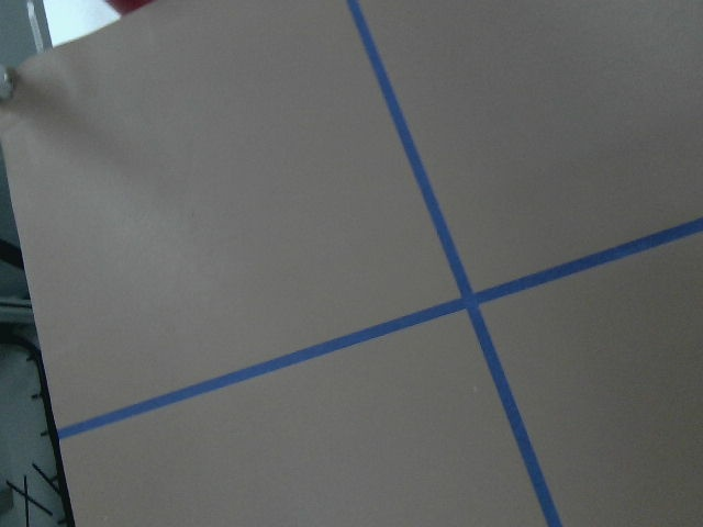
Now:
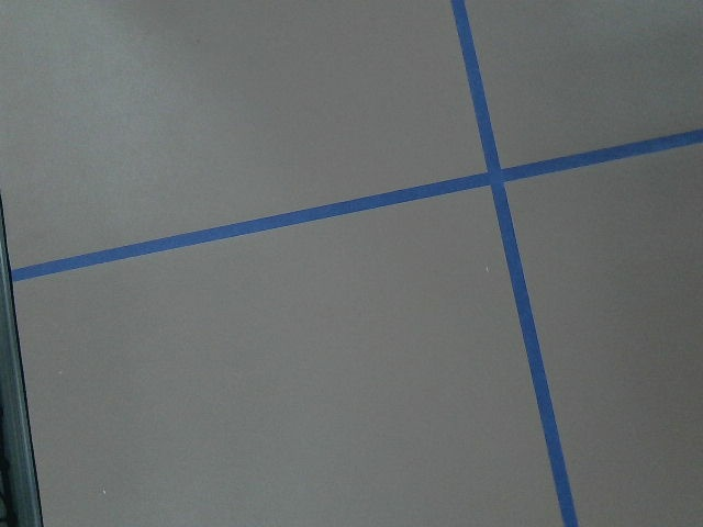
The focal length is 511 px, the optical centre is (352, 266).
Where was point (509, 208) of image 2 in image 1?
[486, 328]
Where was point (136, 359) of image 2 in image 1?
[170, 504]
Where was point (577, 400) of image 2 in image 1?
[579, 508]
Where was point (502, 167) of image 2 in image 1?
[474, 291]
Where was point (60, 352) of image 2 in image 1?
[105, 503]
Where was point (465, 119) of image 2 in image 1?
[434, 250]
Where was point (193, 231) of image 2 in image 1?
[208, 380]
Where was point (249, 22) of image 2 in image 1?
[236, 189]
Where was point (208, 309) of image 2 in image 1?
[227, 451]
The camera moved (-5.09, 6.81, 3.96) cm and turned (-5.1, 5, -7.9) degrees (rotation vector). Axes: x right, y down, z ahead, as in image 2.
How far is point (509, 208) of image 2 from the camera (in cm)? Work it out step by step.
Match in image 1: (486, 328)
Lens distortion: small
With the camera's turn undone = (486, 328) rotated by (5.1, -5, 7.9) degrees = (432, 296)
Parallax in y = 296 - 208 = 88 px
Pixels from centre = 296 - 266 = 30 px
Depth = (focal length · move down - pixels from centre · move ahead) / parallax = (511 · 6.81 - 30 · 3.96) / 88 = (3479.91 - 118.8) / 88 = 3361.11 / 88 = 38.2 cm
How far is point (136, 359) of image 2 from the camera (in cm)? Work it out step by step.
Match in image 1: (170, 504)
Lens distortion: small
With the camera's turn undone = (170, 504) rotated by (5.1, -5, 7.9) degrees = (97, 429)
Parallax in y = 429 - 359 = 70 px
Pixels from centre = 429 - 266 = 163 px
Depth = (focal length · move down - pixels from centre · move ahead) / parallax = (511 · 6.81 - 163 · 3.96) / 70 = (3479.91 - 645.48) / 70 = 2834.43 / 70 = 40.5 cm
